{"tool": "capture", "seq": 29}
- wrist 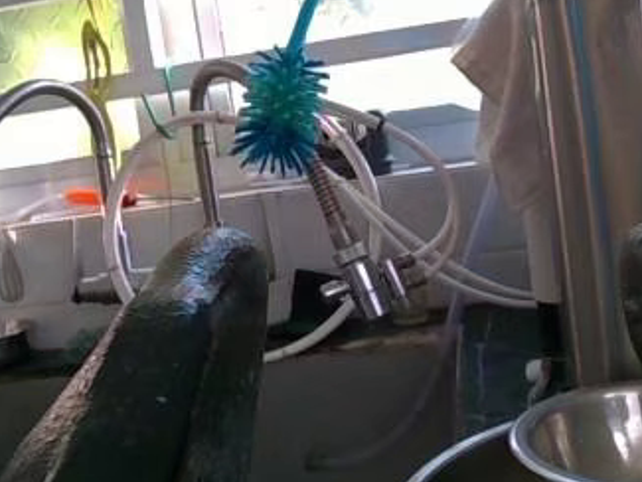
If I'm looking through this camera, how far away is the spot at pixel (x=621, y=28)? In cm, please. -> Approx. 36.4 centimetres.
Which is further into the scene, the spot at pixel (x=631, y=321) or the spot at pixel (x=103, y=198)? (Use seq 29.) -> The spot at pixel (x=103, y=198).
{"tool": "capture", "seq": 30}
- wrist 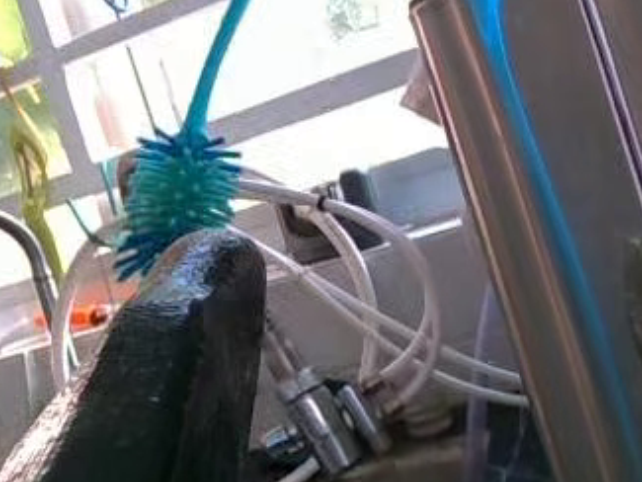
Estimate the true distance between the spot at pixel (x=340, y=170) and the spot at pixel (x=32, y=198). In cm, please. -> Approx. 25.4 centimetres.
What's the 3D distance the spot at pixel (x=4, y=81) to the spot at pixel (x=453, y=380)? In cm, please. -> Approx. 44.9 centimetres.
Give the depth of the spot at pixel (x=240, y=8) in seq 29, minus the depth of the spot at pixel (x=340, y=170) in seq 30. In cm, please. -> 14.4 centimetres.
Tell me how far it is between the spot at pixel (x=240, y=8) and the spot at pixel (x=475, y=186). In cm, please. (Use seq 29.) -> Approx. 28.7 centimetres.
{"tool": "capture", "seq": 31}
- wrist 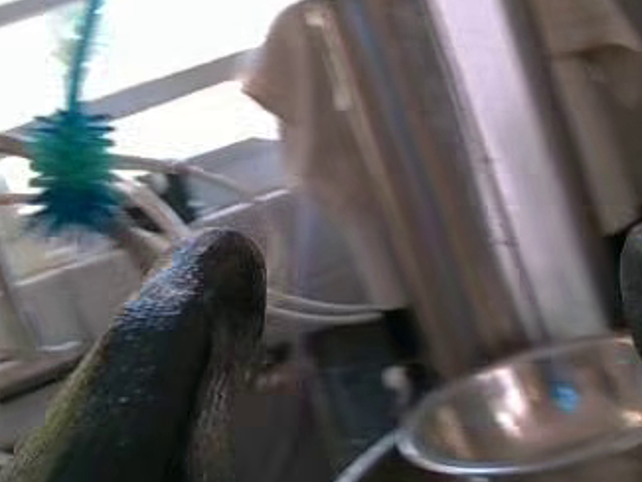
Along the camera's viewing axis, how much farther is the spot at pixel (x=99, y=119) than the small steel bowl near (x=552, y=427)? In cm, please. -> Approx. 19.9 centimetres.
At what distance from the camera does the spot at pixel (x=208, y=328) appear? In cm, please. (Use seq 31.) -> Approx. 7.6 centimetres.
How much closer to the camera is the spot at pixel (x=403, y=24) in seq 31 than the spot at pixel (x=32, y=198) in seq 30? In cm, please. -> 27.7 centimetres.
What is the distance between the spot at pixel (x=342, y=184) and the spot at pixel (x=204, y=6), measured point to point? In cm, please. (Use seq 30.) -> Approx. 17.3 centimetres.
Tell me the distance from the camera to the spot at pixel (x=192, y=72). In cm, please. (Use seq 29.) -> Approx. 73.4 centimetres.
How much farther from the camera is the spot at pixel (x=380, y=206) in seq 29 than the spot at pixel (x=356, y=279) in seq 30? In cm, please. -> 13.3 centimetres.
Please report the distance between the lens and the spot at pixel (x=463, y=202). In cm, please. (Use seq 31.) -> Approx. 38.7 centimetres.
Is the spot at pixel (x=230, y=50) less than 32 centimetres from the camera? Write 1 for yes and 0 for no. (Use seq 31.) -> 0
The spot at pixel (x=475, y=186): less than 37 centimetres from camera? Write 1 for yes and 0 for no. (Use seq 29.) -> 0
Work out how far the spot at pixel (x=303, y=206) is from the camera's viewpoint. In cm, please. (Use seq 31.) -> Approx. 65.3 centimetres.
